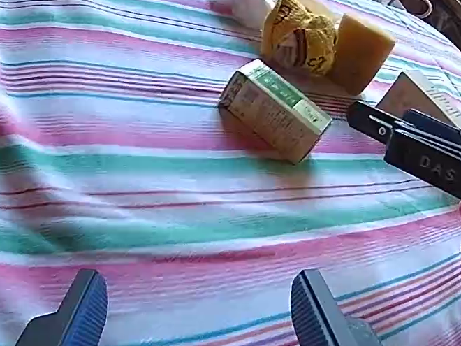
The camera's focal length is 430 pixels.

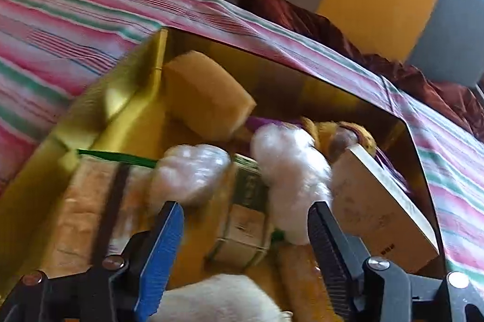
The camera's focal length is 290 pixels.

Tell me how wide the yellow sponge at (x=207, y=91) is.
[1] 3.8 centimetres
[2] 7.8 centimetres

2

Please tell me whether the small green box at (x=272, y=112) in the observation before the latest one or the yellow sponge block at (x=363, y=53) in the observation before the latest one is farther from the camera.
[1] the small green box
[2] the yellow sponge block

2

